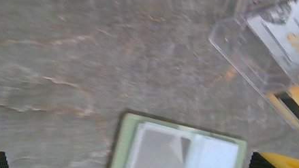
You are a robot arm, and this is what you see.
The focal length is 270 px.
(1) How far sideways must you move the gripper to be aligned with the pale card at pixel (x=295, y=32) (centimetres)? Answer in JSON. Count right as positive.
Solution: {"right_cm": 15}
